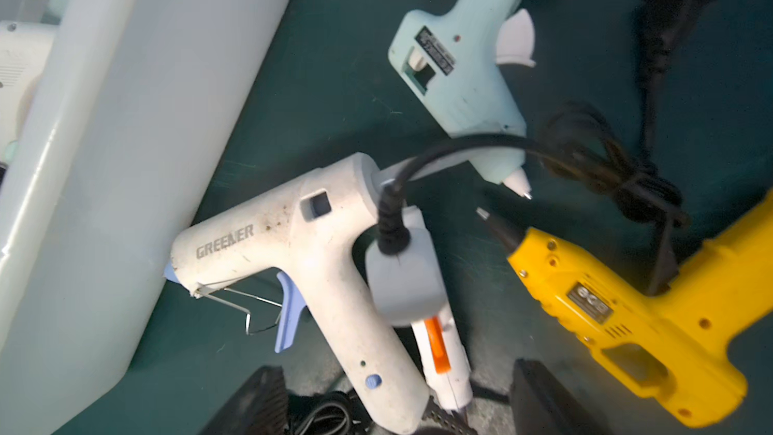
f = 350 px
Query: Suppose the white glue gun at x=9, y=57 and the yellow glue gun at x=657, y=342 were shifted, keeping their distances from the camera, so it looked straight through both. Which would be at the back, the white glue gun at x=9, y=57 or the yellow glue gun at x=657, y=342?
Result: the white glue gun
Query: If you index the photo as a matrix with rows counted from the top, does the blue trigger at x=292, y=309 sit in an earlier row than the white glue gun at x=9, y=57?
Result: no
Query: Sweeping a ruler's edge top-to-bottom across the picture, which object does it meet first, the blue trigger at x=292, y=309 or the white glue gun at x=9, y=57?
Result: the white glue gun
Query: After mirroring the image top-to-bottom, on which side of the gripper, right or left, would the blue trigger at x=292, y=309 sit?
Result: left
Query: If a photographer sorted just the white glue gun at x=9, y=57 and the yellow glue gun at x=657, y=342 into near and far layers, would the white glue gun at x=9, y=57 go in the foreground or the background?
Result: the background
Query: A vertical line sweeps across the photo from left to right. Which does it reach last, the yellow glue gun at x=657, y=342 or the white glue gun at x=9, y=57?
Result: the yellow glue gun
